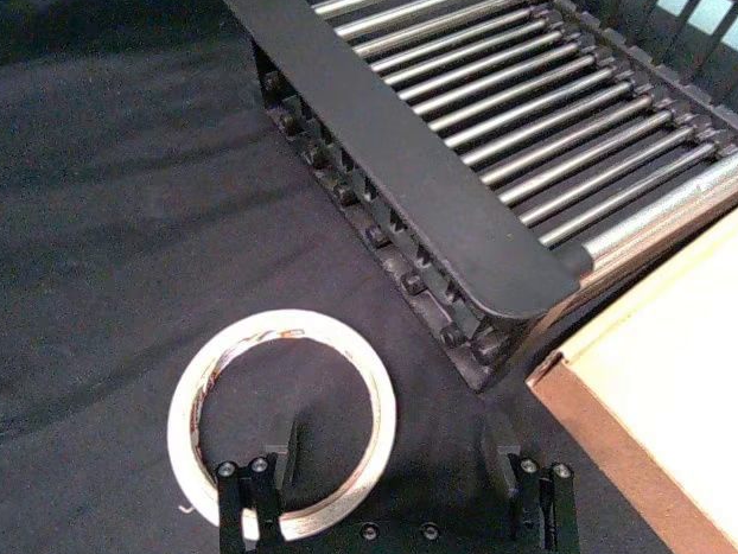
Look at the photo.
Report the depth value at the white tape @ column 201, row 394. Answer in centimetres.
20.0 cm
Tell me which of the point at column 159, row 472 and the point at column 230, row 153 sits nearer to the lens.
the point at column 159, row 472
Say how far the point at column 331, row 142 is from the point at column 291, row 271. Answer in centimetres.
7.4 cm
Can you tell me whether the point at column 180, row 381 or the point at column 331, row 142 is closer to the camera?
the point at column 180, row 381
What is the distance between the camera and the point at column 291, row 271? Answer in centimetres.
24.0 cm
